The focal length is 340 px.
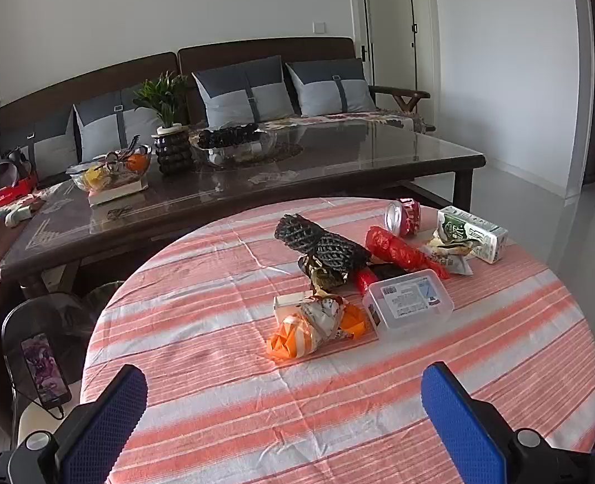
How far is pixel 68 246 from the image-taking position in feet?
1.896

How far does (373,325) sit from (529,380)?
18.8 centimetres

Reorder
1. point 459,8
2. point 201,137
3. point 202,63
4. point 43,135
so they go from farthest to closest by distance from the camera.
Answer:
point 459,8, point 202,63, point 43,135, point 201,137

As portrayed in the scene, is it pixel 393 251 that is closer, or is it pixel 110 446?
pixel 110 446

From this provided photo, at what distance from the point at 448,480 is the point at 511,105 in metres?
2.918

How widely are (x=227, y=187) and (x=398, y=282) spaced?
497 millimetres

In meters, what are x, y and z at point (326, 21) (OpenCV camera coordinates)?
(0.241, -1.716, 2.252)

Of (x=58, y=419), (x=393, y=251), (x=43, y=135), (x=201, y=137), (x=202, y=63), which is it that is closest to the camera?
(x=393, y=251)

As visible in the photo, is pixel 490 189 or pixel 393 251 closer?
pixel 393 251

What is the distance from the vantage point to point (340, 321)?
1.141 feet

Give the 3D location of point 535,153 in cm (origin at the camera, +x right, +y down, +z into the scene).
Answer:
(187.9, -74.6, 216.7)

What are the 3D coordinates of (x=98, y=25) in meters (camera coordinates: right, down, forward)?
(-1.272, -1.472, 1.634)

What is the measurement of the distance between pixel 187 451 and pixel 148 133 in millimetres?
1916

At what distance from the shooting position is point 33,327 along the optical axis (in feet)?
1.811

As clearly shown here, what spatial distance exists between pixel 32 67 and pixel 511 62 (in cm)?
347.6

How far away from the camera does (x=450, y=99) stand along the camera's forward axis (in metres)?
2.807

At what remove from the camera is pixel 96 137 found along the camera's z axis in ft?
5.536

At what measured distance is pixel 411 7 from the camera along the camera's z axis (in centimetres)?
266.9

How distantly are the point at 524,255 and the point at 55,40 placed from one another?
262.1 centimetres

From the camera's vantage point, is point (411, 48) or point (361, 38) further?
point (411, 48)

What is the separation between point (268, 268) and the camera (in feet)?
1.629

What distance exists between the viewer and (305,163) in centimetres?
87.6

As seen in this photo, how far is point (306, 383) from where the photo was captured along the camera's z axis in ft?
1.004
